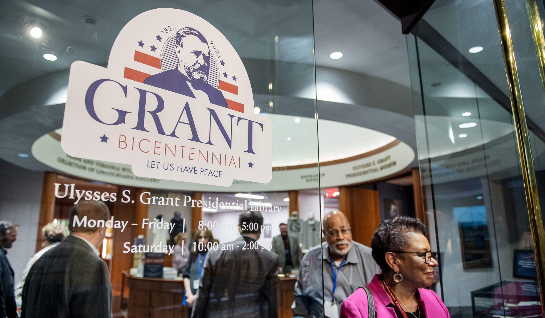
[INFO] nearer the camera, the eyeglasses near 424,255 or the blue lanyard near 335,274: eyeglasses
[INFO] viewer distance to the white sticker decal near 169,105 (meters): 1.27
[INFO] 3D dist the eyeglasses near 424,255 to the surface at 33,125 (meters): 1.21
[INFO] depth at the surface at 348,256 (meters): 2.24
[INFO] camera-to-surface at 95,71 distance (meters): 1.15
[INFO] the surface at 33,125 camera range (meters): 1.06
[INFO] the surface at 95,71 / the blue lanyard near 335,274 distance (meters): 1.58
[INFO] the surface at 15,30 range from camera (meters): 1.09
